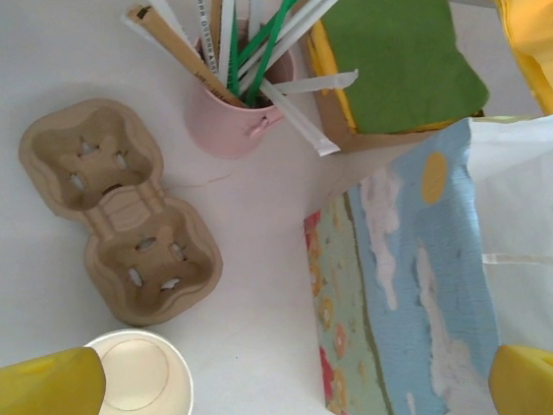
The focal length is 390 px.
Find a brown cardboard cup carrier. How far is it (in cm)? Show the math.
Pixel: (117, 213)
Edges: (62, 109), (184, 311)
Apparent size = √((184 - 62)² + (311 - 109)²) = 236 px
Real size ≈ 21.1 cm
Distance from the camera = focal length · real size / apparent size = 390 · 21.1 / 236 = 34.9 cm
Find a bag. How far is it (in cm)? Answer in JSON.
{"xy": [416, 283], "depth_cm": 24.5}
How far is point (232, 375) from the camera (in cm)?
39.2
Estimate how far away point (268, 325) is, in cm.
41.3
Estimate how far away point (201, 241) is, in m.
0.360
